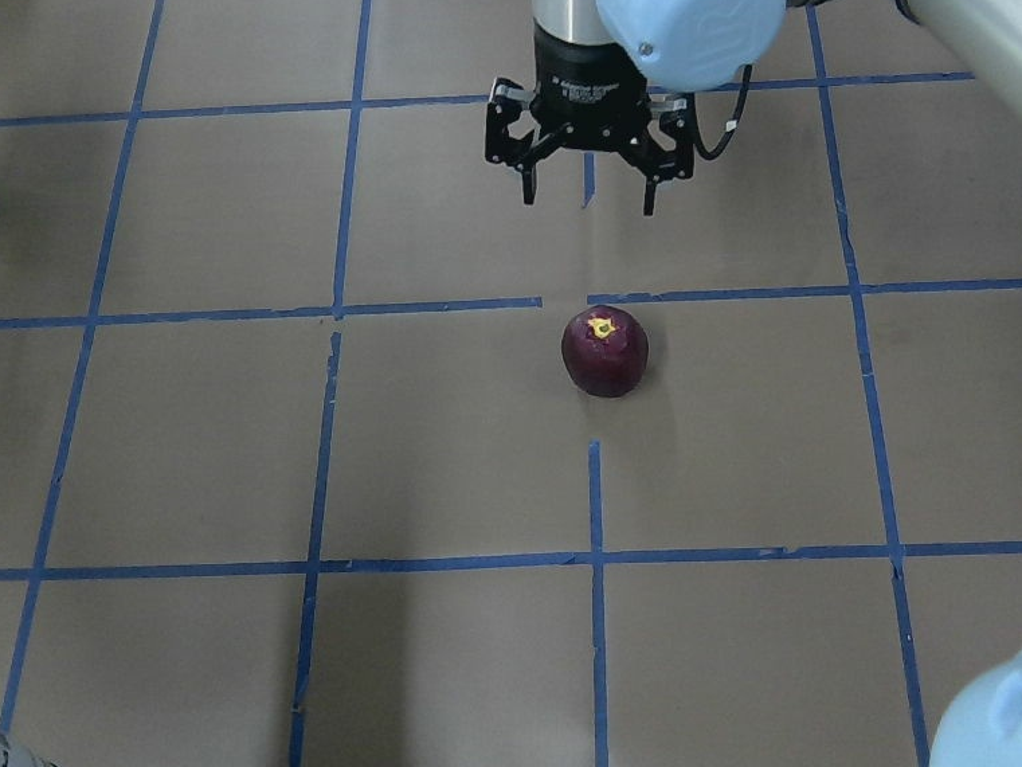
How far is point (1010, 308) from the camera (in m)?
0.860
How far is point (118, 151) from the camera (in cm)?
99.0
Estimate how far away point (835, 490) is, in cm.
79.8
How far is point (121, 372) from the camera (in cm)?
87.7
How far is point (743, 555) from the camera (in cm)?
77.7
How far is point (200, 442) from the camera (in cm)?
84.6
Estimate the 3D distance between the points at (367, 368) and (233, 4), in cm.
48.1
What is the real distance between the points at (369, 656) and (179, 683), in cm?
15.7
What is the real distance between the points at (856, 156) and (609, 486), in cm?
41.7
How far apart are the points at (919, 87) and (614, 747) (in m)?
0.691
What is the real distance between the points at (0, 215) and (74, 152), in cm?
9.7
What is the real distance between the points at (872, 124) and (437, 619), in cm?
63.2
